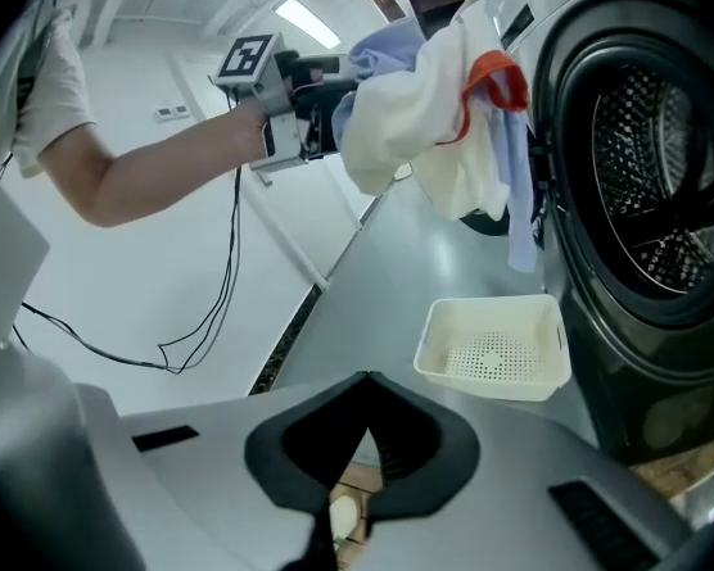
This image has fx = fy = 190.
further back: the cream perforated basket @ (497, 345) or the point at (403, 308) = The point at (403, 308)
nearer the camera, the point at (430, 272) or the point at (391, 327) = The point at (391, 327)
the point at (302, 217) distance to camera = 1405 mm
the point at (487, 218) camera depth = 517 mm
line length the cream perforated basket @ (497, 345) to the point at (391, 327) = 435 mm
